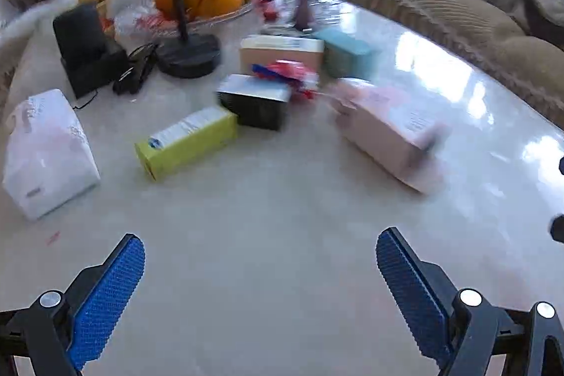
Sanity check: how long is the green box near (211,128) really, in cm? 10.0 cm
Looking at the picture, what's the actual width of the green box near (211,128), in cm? 3.9 cm
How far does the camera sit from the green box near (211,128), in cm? 28.3 cm
